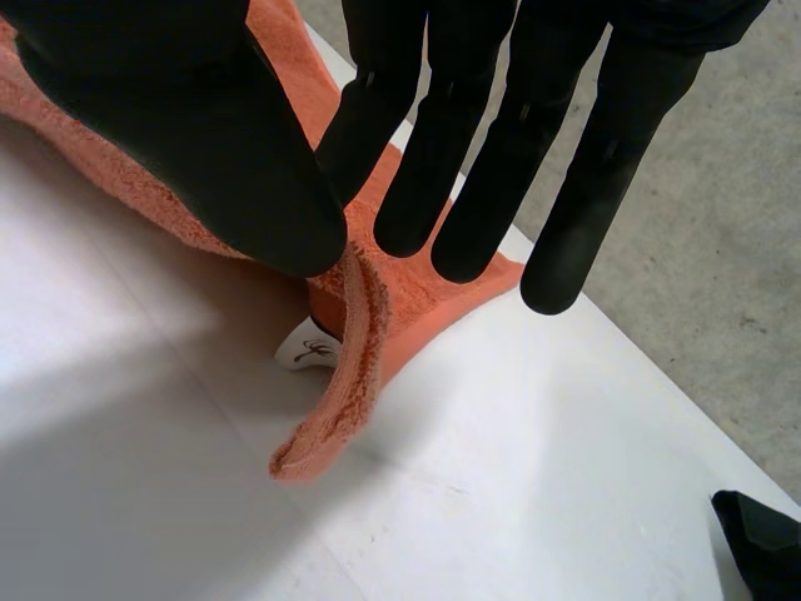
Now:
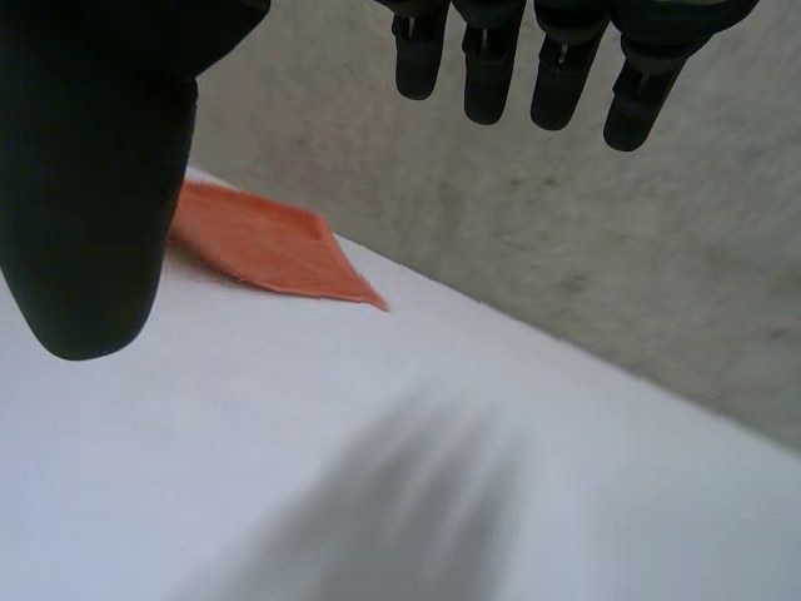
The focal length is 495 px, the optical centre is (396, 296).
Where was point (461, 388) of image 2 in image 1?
hidden
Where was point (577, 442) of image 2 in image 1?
[554, 335]
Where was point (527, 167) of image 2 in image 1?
[593, 94]
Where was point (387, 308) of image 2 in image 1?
hidden
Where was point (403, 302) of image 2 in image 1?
hidden
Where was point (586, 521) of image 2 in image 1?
[547, 383]
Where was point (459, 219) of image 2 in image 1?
hidden
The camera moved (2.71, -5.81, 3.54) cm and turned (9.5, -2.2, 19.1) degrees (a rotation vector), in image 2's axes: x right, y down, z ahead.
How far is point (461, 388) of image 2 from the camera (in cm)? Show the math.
Same point in image 1: hidden, so can't triangulate
Depth by eye ≈ 38.6 cm
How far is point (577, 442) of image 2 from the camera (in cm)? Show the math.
Same point in image 1: (554, 335)
Lens distortion: small
Corrected for the turn = (554, 335) rotated by (-9.5, 2.2, -19.1) degrees = (596, 359)
Parallax in y = 359 − 442 = -83 px
Pixels from centre = 359 − 296 = 63 px
Depth = (focal length × move down − pixels from centre × move ahead) / parallax = (495 × (-5.81) − 63 × 3.54) / (-83) = (-2875.95 − 223.02) / (-83) = -3098.97 / (-83) = 37.3 cm
